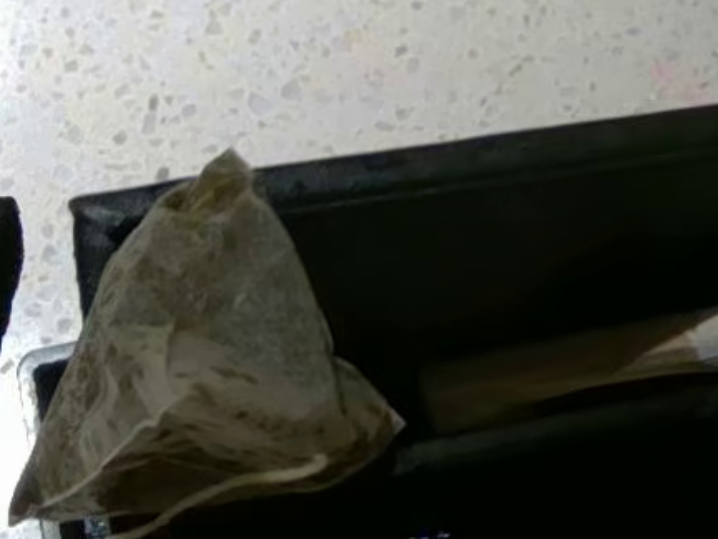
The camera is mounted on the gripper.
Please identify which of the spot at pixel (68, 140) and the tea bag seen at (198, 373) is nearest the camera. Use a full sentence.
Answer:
Depth-wise, of the spot at pixel (68, 140) and the tea bag seen at (198, 373), the nearer is the tea bag seen at (198, 373).
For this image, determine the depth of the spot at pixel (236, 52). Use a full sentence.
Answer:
The distance between the camera and the spot at pixel (236, 52) comes out to 24.9 cm.
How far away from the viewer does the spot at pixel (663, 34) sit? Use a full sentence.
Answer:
From the viewpoint of this photo, the spot at pixel (663, 34) is 26.4 cm away.
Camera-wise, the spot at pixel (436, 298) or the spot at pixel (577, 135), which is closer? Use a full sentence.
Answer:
Of the spot at pixel (436, 298) and the spot at pixel (577, 135), the one in front from the camera's view is the spot at pixel (577, 135).
